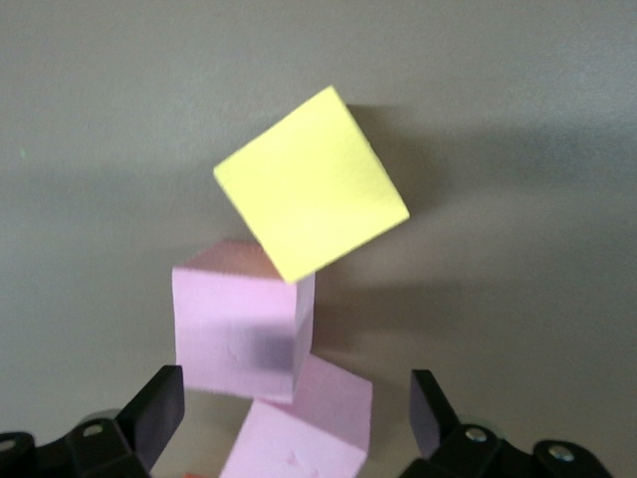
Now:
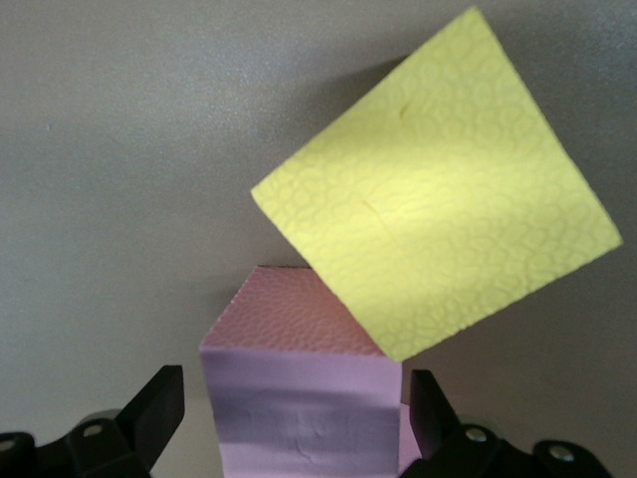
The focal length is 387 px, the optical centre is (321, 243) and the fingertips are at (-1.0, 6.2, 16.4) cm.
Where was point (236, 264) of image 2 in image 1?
[204, 236]
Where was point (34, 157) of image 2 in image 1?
[71, 146]
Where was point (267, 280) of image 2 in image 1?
[224, 246]
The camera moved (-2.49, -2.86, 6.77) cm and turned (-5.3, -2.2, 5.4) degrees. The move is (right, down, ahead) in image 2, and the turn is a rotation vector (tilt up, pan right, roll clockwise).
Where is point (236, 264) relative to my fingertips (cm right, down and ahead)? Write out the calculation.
Same point in image 1: (204, 236)
Lens distortion: small
Without the rotation = (204, 236) rotated by (5.3, 2.2, -5.4) degrees = (218, 211)
Shift in y = 211 - 264 = -53 px
Pixels from centre = 211 - 243 = -32 px
Depth = (focal length * move down - pixels from centre * move ahead) / shift = (387 * (-2.86) - (-32) * 6.77) / (-53) = (-1106.82 - (-216.64)) / (-53) = -890.18 / (-53) = 16.8 cm
Right of the camera = (x - centre x) * depth / focal length = (236 - 321) * 16.8 / 387 = -3.7 cm
Down from the camera = (y - centre y) * depth / focal length = (264 - 243) * 16.8 / 387 = 0.9 cm
From the fingertips = (right, down, depth) - fingertips = (-3.7, 0.9, 16.8) - (-1.0, 6.2, 16.4) = (-2.7, -5.3, 0.4) cm
Between the fingers? no
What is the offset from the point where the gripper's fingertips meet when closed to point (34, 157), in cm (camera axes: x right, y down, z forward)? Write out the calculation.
Same point in image 1: (71, 146)
Lens distortion: small
Without the rotation = (71, 146) rotated by (5.3, 2.2, -5.4) degrees = (76, 133)
Shift in x = 76 - 34 = 42 px
Pixels from centre = 76 - 321 = -245 px
Depth = (focal length * move right - pixels from centre * move ahead) / shift = (387 * (-2.49) - (-245) * 6.77) / 42 = (-963.63 - (-1658.65)) / 42 = 695.02 / 42 = 16.5 cm
Right of the camera ~ -12.4 cm
Down from the camera ~ -3.7 cm
From the fingertips = (right, down, depth) - fingertips = (-12.4, -3.7, 16.5) - (-1.0, 6.2, 16.4) = (-11.4, -9.9, 0.1) cm
Between the fingers? no
